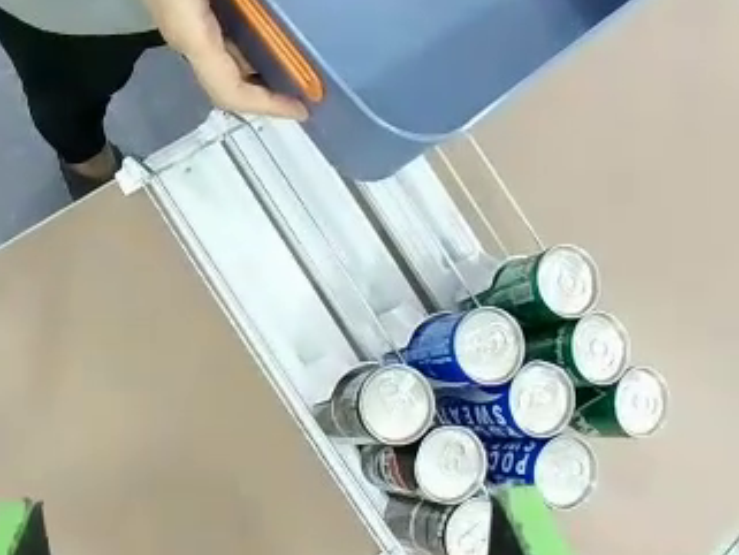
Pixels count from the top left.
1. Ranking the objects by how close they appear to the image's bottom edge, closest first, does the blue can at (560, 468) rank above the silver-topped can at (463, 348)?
yes
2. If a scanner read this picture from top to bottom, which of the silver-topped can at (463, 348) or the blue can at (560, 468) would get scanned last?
the blue can
